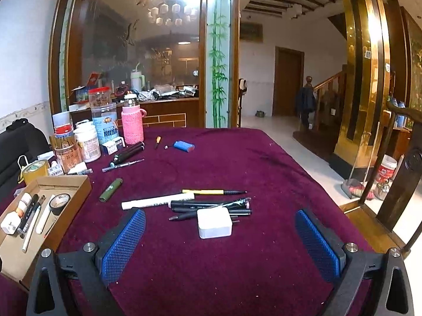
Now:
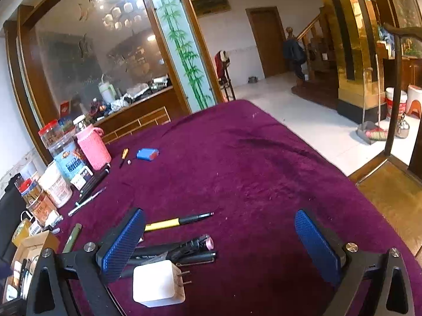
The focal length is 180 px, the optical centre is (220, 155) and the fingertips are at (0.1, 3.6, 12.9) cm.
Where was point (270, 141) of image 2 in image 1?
[282, 163]
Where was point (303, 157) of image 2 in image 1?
[303, 176]
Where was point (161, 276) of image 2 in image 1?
[221, 214]
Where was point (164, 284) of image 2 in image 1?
[224, 219]
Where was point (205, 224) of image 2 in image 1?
[240, 197]
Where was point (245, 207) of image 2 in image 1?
[266, 193]
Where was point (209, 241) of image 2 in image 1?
[248, 203]
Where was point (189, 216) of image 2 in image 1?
[231, 190]
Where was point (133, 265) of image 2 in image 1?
[189, 211]
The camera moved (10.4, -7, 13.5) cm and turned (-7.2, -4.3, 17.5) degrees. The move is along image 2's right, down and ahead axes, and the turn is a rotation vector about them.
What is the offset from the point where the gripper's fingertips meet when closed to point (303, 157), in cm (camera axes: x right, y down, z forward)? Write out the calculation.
In image 1: (303, 176)
Lens distortion: small
With the camera's turn undone = (303, 176) rotated by (7.2, 4.3, -17.5) degrees = (319, 125)
Parallax in y = 125 − 157 = -32 px
Pixels from centre = 125 − 155 = -30 px
Depth = (focal length × move down − pixels from centre × move ahead) ÷ parallax = (180 × (-7) − (-30) × 13.5) ÷ (-32) = (-1260 − (-405)) ÷ (-32) = -855 ÷ (-32) = 26.7 cm
Right of the camera ≈ 13.4 cm
Down from the camera ≈ 0.3 cm
Offset = (right, down, depth) − fingertips = (13.4, 0.3, 26.7) − (0.1, 3.6, 12.9) = (13.3, -3.3, 13.8) cm
Between the fingers? no
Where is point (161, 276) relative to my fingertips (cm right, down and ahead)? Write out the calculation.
In image 1: (221, 214)
Lens distortion: too large to triangulate
Estimated depth ≈ 14.3 cm
Right of the camera ≈ -5.9 cm
Down from the camera ≈ 12.1 cm
Offset = (right, down, depth) − fingertips = (-5.9, 12.1, 14.3) − (0.1, 3.6, 12.9) = (-6.0, 8.5, 1.4) cm
Between the fingers? no
